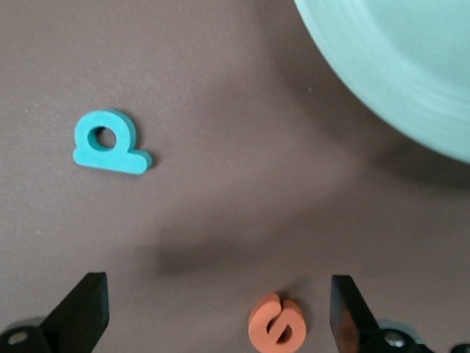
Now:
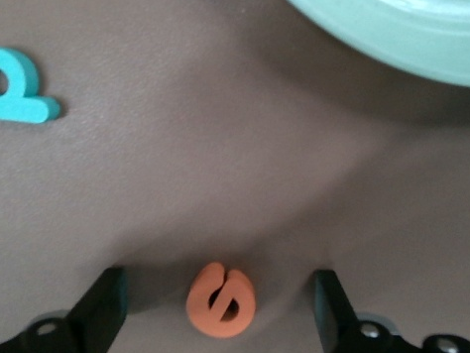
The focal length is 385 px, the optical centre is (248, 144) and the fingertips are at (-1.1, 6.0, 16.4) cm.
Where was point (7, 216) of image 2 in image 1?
[105, 248]
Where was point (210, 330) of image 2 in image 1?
[268, 351]
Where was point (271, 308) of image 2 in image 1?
[318, 333]
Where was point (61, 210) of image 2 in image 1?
[150, 243]
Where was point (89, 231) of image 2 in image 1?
[169, 263]
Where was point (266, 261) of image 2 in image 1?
[314, 293]
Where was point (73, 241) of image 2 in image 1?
[155, 270]
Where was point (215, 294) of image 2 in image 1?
[272, 321]
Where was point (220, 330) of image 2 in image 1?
[276, 351]
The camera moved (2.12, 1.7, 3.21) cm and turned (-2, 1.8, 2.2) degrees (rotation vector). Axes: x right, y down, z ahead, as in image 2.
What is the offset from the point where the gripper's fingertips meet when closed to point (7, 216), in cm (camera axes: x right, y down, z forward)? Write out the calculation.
In image 1: (105, 248)
Lens distortion: small
With the camera's turn undone = (105, 248) rotated by (2, -1.8, -2.2) degrees = (96, 241)
Shift in x = 96 - 7 = 89 px
Pixels from centre = 96 - 248 = -152 px
Depth = (focal length × move right - pixels from centre × move ahead) / shift = (385 × 2.12 - (-152) × 3.21) / 89 = (816.2 - (-487.92)) / 89 = 1304.12 / 89 = 14.7 cm
Right of the camera ≈ -9.4 cm
Down from the camera ≈ 2.8 cm
From the fingertips = (right, down, depth) - fingertips = (-9.4, 2.8, 14.7) - (-1.1, 6.0, 16.4) = (-8.3, -3.2, -1.7) cm
Is that point where the fingertips would close? no
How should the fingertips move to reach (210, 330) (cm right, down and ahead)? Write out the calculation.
In image 1: (268, 351)
Lens distortion: small
With the camera's turn undone = (268, 351) rotated by (2, -1.8, -2.2) degrees = (263, 333)
Shift in x = 263 - 210 = 53 px
Pixels from centre = 263 - 248 = 15 px
Depth = (focal length × move right - pixels from centre × move ahead) / shift = (385 × 2.12 - 15 × 3.21) / 53 = (816.2 - 48.15) / 53 = 768.05 / 53 = 14.5 cm
Right of the camera = (x - centre x) × depth / focal length = (210 - 248) × 14.5 / 385 = -1.4 cm
Down from the camera = (y - centre y) × depth / focal length = (330 - 144) × 14.5 / 385 = 7.0 cm
From the fingertips = (right, down, depth) - fingertips = (-1.4, 7.0, 14.5) - (-1.1, 6.0, 16.4) = (-0.3, 1.0, -1.9) cm
Is that point where the fingertips would close? yes
